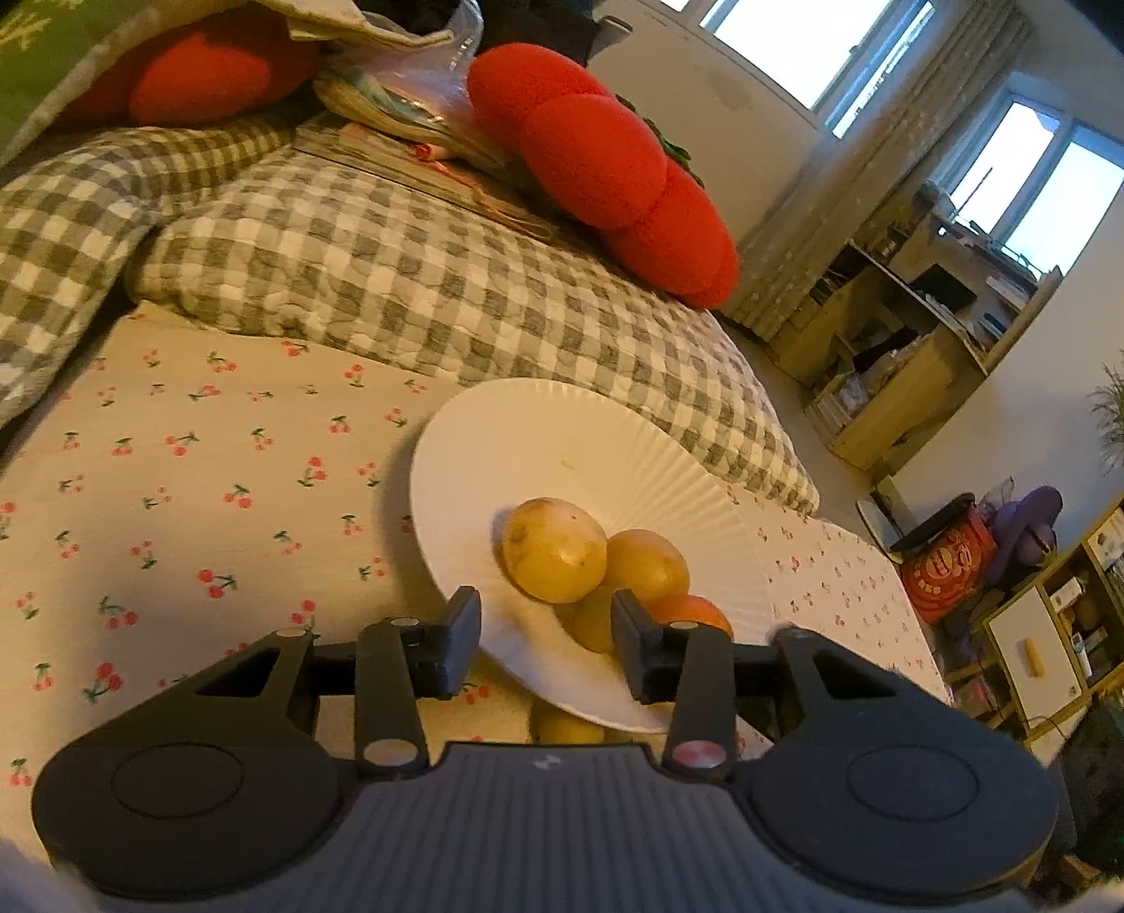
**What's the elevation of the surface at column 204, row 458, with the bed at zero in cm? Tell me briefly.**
The surface at column 204, row 458 is 0.0 centimetres above the bed.

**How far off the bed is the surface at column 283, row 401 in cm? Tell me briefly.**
Relative to the bed, the height of the surface at column 283, row 401 is 0.0 centimetres.

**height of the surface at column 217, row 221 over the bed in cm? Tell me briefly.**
The surface at column 217, row 221 is 5.2 centimetres above the bed.

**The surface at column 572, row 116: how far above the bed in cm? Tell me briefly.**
The surface at column 572, row 116 is 17.1 centimetres above the bed.

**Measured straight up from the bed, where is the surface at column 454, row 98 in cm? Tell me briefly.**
The surface at column 454, row 98 is 12.6 centimetres above the bed.

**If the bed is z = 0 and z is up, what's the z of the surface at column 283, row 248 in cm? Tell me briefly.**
Measured up from the bed, the surface at column 283, row 248 is at 5.1 centimetres.

